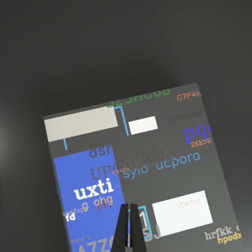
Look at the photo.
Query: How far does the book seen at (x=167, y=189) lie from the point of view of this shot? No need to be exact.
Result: roughly 0.16 m
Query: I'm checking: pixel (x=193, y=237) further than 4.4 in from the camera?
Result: yes
